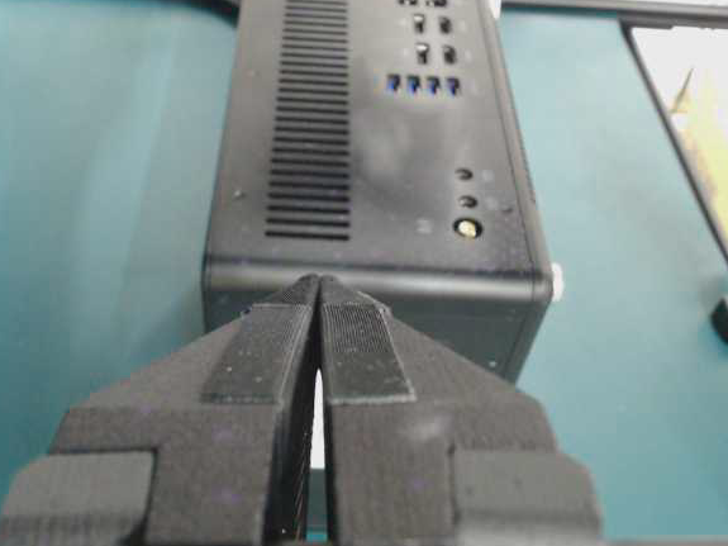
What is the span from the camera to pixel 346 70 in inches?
13.06

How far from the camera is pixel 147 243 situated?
1.656ft

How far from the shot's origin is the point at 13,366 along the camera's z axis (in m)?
0.44

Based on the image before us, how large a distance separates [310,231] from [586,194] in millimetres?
363

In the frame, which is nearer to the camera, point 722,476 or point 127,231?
point 722,476

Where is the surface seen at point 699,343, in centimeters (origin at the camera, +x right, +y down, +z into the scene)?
(20.9, 4.4, 50.8)

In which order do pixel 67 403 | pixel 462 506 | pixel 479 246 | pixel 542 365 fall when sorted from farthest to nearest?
1. pixel 542 365
2. pixel 67 403
3. pixel 479 246
4. pixel 462 506

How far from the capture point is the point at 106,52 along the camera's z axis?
628mm

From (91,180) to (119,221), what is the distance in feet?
0.14

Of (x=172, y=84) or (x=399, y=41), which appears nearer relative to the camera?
(x=399, y=41)

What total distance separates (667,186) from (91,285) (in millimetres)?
413

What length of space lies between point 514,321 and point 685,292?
0.30 metres

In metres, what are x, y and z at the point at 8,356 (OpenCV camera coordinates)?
(-0.197, 0.046, 0.441)

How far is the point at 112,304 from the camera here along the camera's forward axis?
472 mm

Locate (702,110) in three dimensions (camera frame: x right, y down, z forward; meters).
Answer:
(0.278, -0.134, 0.669)

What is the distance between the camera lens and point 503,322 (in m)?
0.28

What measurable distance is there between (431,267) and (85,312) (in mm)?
273

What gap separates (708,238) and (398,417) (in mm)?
543

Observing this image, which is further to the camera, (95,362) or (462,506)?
(95,362)

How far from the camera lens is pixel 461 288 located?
0.27m

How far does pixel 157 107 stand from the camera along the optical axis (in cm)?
59.1

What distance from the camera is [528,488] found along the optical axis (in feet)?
0.25

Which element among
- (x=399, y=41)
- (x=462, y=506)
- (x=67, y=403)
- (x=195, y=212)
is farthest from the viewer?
(x=195, y=212)
